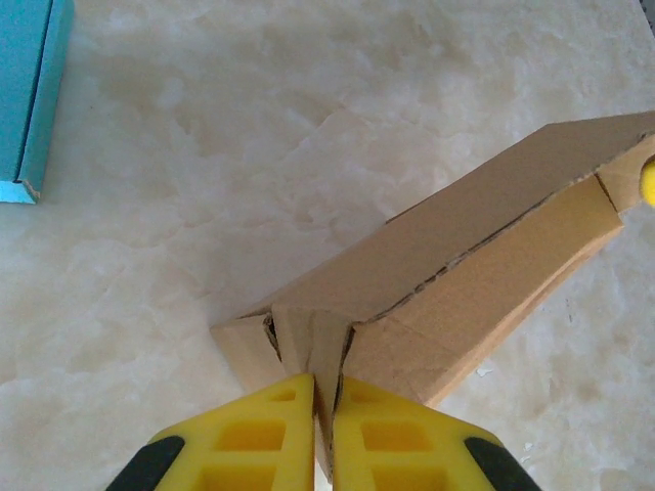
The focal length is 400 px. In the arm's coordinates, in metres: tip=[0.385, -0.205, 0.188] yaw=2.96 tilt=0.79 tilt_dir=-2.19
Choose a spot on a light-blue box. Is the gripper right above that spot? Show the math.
Light-blue box: at (35, 26)
Where the gripper would land: (215, 365)
Gap right in the image ≈ -0.114 m
Gap up in the image ≈ 0.181 m
Image right, in the arm's axes = (cos(yaw), sin(yaw)) = (cos(2.96), sin(2.96)) = (-0.984, 0.181)
Image up, in the arm's axes = (-sin(yaw), cos(yaw)) = (-0.181, -0.984)
Move = gap right × image right + gap up × image up = -0.114 × (-0.984, 0.181) + 0.181 × (-0.181, -0.984) = (0.079, -0.199) m
New position = tip + move = (0.385, -0.205) + (0.079, -0.199) = (0.464, -0.404) m
Length of the move = √(0.079² + (-0.199)²) = 0.214 m
Lined up (within 0.02 m)? 0.214 ≥ 0.02, so no
